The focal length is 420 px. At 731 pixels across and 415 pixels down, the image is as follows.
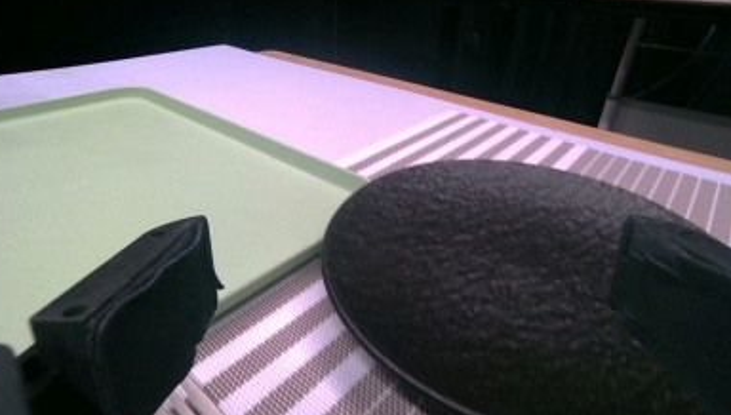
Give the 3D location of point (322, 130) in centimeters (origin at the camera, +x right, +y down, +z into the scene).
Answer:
(-4.2, -7.6, 40.8)

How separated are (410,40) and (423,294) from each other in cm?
177.1

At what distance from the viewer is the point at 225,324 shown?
195 mm

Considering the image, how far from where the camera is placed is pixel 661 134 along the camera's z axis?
142.6 centimetres

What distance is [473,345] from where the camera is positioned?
0.561 feet

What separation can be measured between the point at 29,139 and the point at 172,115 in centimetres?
11.9

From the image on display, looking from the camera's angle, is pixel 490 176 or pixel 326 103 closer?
pixel 490 176

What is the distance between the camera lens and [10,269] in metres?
0.222

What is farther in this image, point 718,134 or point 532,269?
point 718,134

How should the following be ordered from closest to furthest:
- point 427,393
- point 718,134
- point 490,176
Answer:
point 427,393 → point 490,176 → point 718,134

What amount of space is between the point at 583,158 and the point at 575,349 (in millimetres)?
238

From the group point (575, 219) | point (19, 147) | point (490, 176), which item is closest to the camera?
point (575, 219)

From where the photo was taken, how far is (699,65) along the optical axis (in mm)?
1470

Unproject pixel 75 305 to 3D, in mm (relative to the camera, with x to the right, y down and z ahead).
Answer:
(-41, 14, 59)

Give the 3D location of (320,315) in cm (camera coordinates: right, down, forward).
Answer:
(-2.2, 5.2, 20.2)

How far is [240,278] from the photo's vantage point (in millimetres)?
218

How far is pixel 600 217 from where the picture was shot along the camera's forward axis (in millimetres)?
249

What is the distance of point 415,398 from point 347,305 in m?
0.046

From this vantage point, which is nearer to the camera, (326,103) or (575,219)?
(575,219)

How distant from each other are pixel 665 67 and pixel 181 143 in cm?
181.6

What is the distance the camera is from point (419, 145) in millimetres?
377

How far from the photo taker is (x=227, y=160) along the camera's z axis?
0.338m

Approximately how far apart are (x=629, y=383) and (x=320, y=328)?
12.8cm
